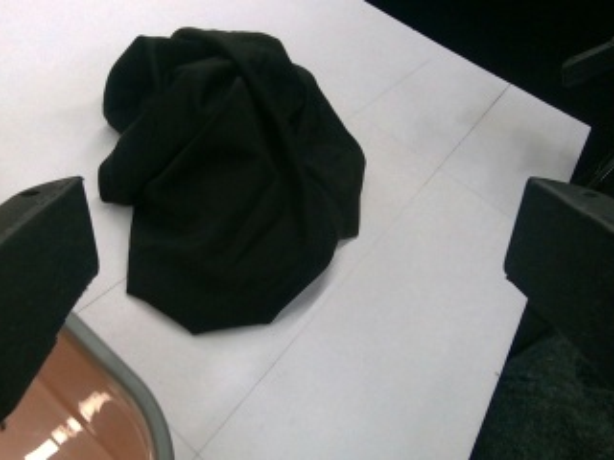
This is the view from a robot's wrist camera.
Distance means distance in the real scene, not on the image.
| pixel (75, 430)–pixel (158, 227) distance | 0.108 m |
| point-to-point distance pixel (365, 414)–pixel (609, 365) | 0.169 m |
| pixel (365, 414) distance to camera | 0.222 m |
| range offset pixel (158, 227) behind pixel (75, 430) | 0.060 m |
